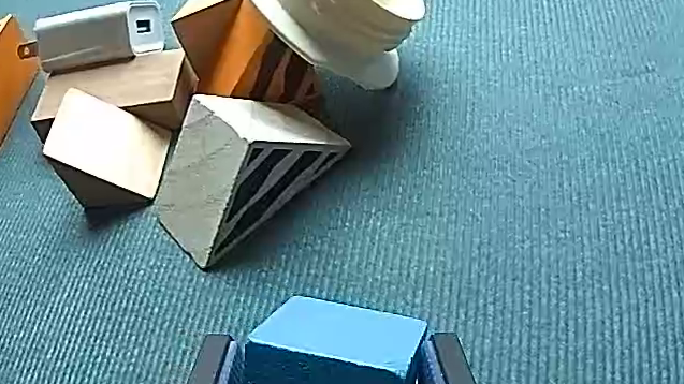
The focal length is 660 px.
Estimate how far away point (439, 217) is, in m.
0.178
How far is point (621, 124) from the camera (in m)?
0.184
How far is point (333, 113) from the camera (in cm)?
21.2
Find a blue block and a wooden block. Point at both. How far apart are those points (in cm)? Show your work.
Blue block: at (330, 372), depth ≈ 11.1 cm
Wooden block: at (239, 159), depth ≈ 17.2 cm
Offset across the image ≈ 4.6 cm
Depth offset = 17.2 − 11.1 = 6.1 cm
Total distance = √(offset across the image² + depth offset²) = √(4.6² + 6.1²) = 7.6 cm
